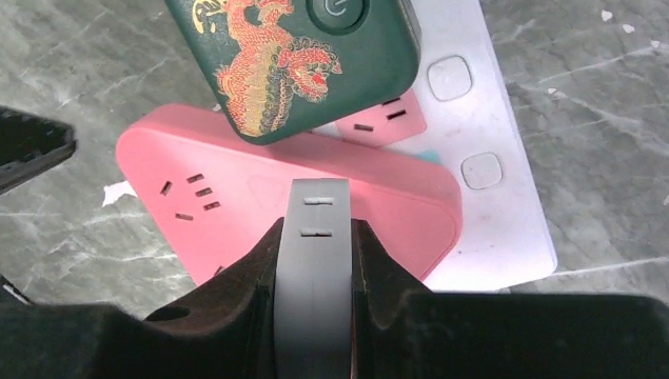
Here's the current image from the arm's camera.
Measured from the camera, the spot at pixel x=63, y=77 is 23 centimetres away.
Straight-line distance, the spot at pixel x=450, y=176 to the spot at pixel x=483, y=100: 3 centimetres.
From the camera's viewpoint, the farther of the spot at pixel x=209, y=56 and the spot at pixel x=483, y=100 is the spot at pixel x=483, y=100.
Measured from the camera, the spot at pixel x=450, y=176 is 18 centimetres away.
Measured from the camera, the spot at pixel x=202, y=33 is 12 centimetres away.
